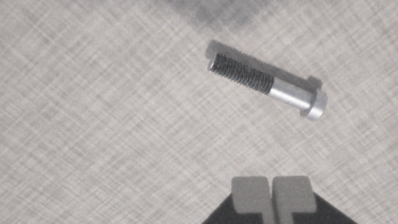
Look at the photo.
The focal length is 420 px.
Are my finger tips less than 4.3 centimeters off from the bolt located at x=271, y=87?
no
